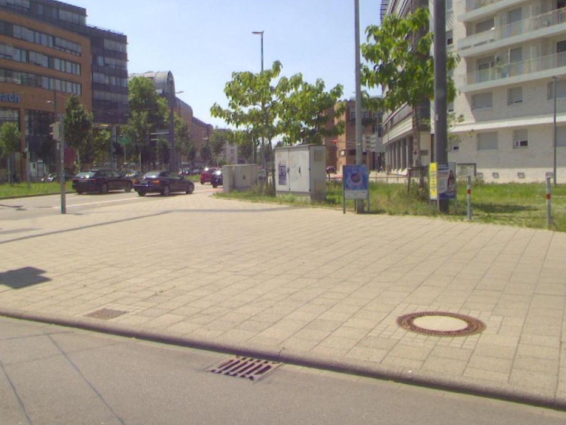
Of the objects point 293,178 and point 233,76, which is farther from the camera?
point 233,76

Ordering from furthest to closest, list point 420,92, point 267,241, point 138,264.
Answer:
point 420,92 > point 267,241 > point 138,264

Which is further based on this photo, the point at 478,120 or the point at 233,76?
the point at 478,120

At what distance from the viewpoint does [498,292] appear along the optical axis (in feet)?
22.7

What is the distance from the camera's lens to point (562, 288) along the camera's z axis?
711 centimetres

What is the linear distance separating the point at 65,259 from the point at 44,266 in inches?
23.9

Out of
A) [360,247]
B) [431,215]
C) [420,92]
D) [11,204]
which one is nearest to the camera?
[360,247]

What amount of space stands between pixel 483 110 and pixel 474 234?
4006cm

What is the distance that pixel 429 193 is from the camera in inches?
730

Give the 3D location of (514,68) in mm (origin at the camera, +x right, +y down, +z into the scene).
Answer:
(16545, -10083, 44779)

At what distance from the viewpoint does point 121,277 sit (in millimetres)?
8016

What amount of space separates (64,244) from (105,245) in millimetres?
928

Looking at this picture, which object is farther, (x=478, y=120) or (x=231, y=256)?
(x=478, y=120)

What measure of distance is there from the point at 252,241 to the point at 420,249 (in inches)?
118

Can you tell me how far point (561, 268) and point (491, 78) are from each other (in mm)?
41683

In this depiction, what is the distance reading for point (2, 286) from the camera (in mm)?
7754

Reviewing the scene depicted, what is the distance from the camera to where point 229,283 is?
7630mm

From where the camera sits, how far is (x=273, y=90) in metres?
27.4

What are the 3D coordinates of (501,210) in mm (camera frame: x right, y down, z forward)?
(5689, -80, 16408)

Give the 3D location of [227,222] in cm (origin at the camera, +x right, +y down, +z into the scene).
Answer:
(-141, 24, 1487)

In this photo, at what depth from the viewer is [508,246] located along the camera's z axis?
994cm

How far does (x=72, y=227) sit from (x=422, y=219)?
28.1ft

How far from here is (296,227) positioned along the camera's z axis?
13303mm
